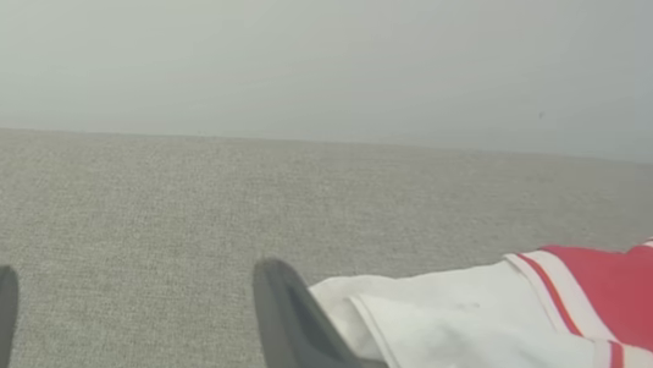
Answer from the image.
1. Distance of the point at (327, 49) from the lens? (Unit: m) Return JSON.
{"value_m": 0.619}
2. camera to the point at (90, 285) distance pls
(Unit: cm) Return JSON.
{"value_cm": 26.3}
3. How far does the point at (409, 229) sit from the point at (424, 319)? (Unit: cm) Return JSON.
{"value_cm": 12.4}
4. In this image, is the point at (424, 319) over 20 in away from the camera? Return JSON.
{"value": false}
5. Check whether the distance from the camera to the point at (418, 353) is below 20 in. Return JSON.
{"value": true}
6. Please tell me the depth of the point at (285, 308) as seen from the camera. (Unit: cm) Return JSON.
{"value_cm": 9.1}
